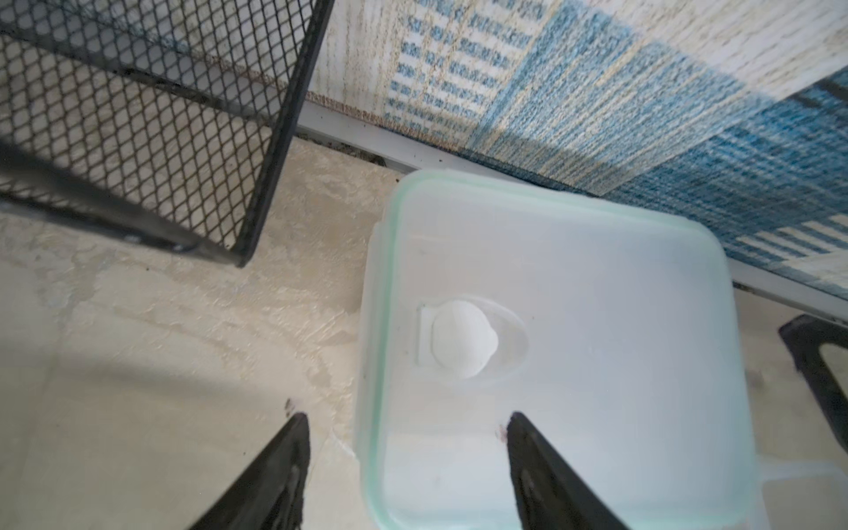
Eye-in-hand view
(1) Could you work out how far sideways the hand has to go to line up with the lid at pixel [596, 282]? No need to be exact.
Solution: 9 centimetres right
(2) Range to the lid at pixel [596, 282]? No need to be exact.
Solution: 14 centimetres
